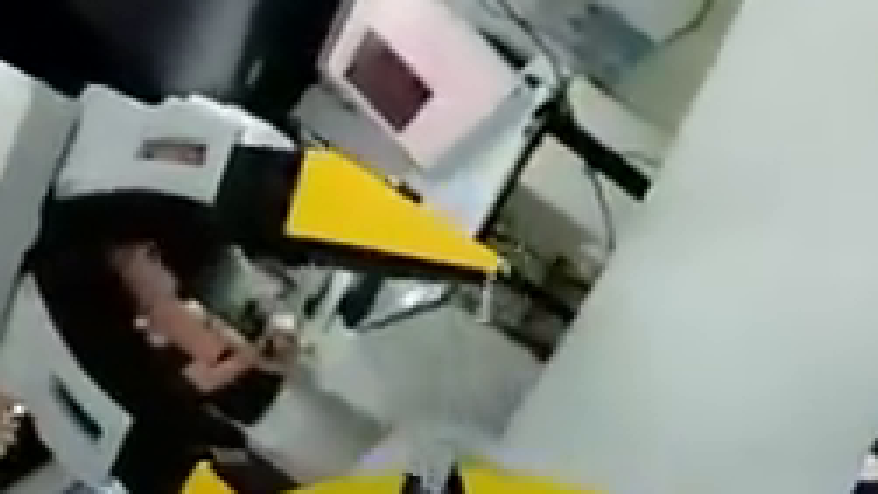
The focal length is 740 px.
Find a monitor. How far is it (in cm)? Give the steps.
Pixel: (414, 68)
Endpoints: (346, 2), (475, 130)
Apparent span = √((475 - 346)² + (130 - 2)²) = 182 px
Actual span ≈ 22.4 cm
Distance = focal length · actual span / apparent span = 740 · 22.4 / 182 = 91.1 cm
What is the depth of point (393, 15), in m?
0.856
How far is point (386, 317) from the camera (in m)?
0.830
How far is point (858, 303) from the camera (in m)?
0.319
